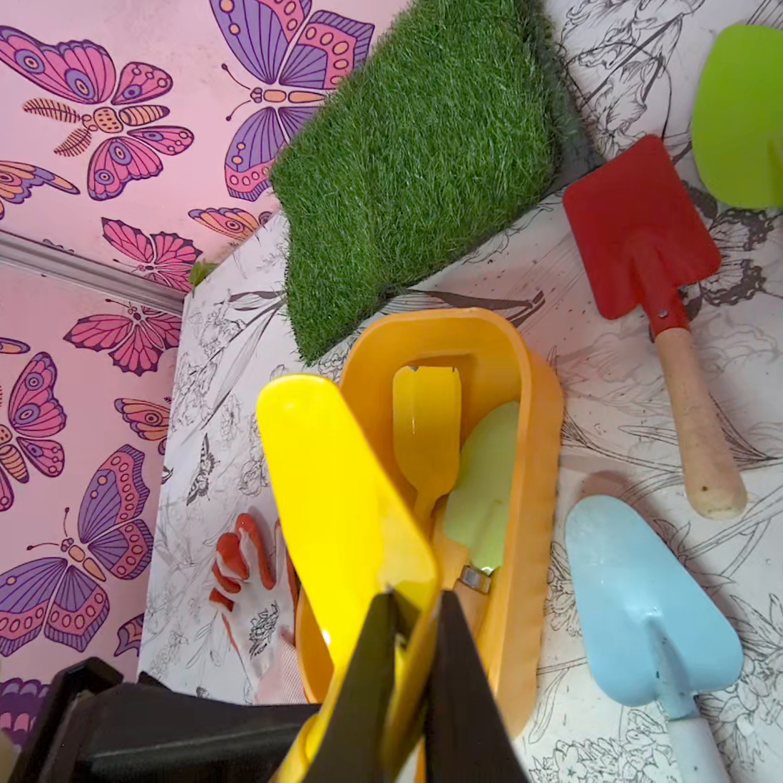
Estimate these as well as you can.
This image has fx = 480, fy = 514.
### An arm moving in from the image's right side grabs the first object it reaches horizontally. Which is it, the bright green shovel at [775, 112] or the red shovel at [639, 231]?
the bright green shovel

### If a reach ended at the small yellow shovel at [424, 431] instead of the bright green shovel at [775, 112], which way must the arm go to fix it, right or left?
right

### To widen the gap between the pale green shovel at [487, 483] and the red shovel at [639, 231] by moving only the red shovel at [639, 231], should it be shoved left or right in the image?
right

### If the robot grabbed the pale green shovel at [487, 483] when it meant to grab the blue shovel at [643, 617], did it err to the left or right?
left

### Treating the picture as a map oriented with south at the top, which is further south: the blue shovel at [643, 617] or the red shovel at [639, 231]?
the red shovel

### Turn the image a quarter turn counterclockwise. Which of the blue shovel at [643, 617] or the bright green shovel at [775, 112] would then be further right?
the blue shovel

